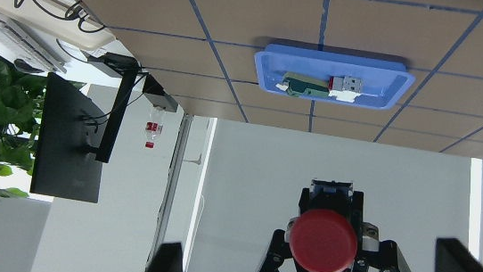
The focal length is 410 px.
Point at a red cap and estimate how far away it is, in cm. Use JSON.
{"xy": [323, 237], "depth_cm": 26.7}
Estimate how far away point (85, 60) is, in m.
1.40
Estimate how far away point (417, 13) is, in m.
0.66
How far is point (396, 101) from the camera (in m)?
0.99
